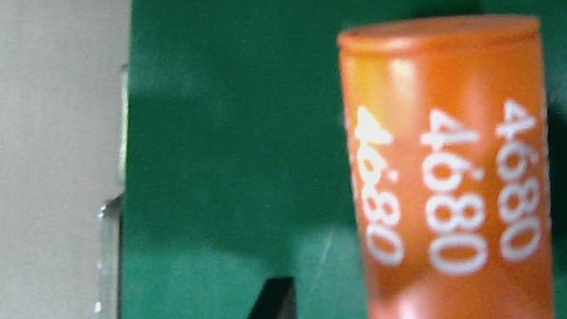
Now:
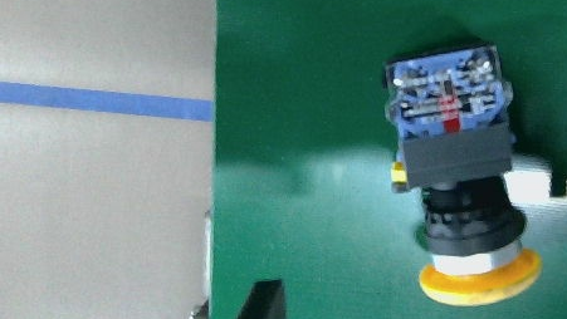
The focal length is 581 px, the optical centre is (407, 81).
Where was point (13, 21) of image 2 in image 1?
out of view
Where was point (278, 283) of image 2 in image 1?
on the gripper
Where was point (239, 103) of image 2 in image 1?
out of view
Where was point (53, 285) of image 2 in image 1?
out of view
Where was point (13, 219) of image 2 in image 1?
out of view
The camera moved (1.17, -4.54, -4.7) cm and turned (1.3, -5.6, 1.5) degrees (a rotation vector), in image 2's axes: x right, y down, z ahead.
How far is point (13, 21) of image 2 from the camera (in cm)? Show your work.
Same point in image 1: out of view, so can't triangulate
Depth by eye ≈ 26.7 cm
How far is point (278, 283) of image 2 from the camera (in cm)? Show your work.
Same point in image 1: it moves with the camera, so can't triangulate
Depth by eye ≈ 14.4 cm
